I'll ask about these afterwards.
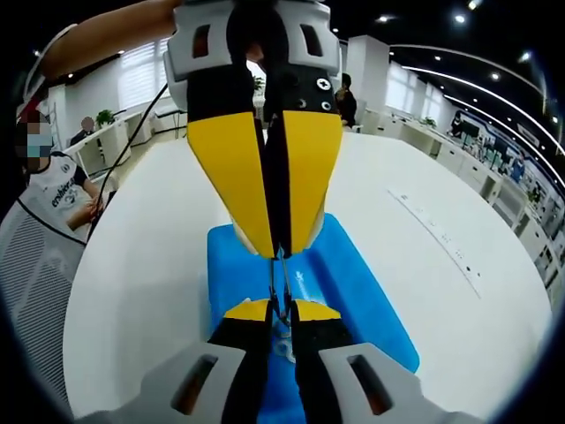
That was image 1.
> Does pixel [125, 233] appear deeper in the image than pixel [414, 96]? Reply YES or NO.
NO
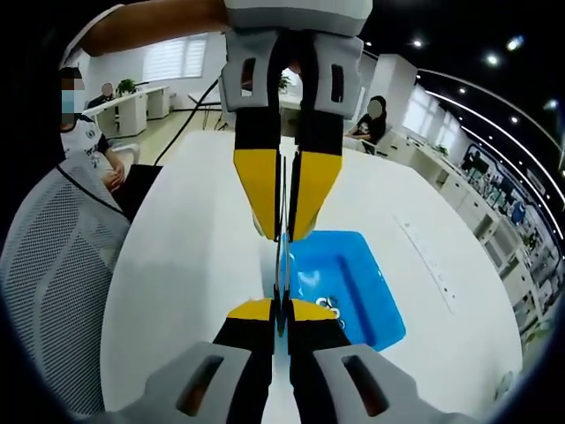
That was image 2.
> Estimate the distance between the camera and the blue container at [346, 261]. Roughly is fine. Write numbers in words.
two hundred seventy-four millimetres
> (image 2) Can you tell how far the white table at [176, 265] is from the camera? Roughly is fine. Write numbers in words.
two hundred twelve millimetres
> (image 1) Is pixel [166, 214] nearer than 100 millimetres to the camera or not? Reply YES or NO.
NO
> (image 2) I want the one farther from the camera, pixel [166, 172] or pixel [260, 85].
pixel [166, 172]
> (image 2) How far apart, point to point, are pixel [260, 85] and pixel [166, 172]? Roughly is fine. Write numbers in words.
three hundred eighty-five millimetres
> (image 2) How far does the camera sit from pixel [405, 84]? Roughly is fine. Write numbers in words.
two thousand seven hundred sixty-four millimetres
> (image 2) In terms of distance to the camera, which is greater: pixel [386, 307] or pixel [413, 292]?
pixel [413, 292]
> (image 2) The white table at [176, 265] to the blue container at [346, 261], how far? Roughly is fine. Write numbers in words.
two hundred forty-seven millimetres
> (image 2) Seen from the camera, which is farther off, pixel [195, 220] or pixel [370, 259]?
pixel [195, 220]
